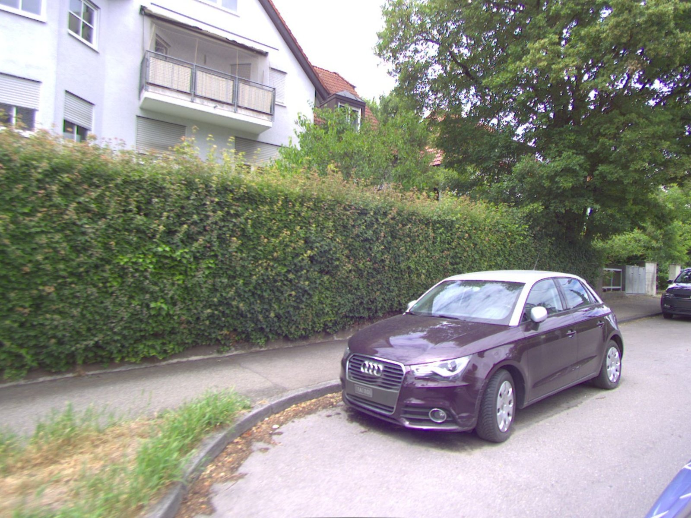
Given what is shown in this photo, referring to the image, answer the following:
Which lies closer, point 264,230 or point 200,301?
point 200,301

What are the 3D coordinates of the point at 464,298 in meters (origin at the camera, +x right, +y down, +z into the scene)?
(1.30, 0.42, 4.68)

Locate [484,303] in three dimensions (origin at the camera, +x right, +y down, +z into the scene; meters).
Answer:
(1.77, 0.55, 5.44)

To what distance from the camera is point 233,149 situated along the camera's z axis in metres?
5.82

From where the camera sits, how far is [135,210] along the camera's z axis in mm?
5070

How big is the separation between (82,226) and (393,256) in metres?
4.81

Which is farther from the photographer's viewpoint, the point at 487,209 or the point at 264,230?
the point at 487,209

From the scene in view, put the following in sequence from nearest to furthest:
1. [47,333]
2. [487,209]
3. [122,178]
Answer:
[47,333] < [122,178] < [487,209]

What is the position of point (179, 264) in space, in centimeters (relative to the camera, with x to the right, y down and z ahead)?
(-206, 7, 537)

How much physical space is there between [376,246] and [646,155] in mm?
7351

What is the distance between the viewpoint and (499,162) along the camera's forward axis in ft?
45.0

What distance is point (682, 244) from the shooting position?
20841 millimetres

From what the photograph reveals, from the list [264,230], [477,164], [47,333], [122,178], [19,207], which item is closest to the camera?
[19,207]

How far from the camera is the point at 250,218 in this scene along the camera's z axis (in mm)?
5933

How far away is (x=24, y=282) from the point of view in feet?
14.6

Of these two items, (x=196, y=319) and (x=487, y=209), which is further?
(x=487, y=209)

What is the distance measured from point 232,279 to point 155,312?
1.03 metres

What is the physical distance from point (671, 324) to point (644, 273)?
26.0 feet

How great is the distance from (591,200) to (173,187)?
9887 mm

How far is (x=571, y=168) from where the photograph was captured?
1028 cm

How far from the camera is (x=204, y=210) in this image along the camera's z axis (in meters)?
5.57

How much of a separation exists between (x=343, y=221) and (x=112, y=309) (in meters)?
3.57

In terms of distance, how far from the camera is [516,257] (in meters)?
10.4
